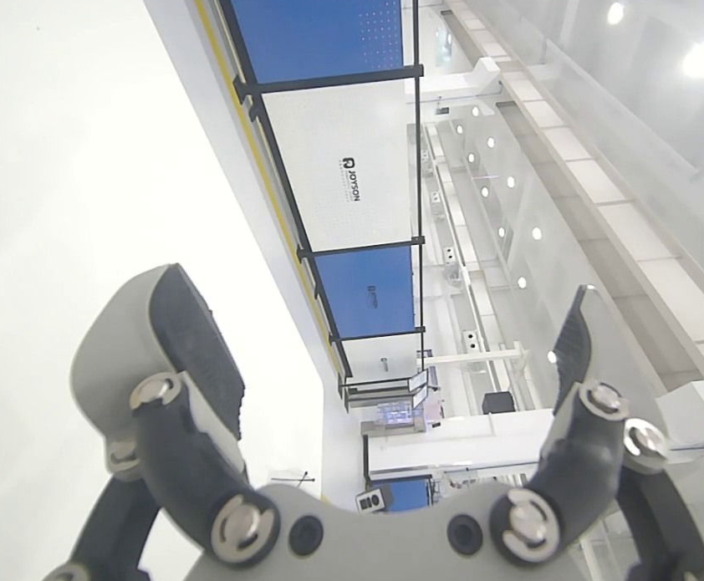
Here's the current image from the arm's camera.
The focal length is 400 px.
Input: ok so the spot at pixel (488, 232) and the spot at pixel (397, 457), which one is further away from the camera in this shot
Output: the spot at pixel (488, 232)
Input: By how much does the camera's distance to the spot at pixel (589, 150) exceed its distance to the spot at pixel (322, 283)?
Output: 0.50 m
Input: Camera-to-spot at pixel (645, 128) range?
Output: 2.93 m
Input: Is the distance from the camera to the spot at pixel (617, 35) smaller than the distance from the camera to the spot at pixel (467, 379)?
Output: yes
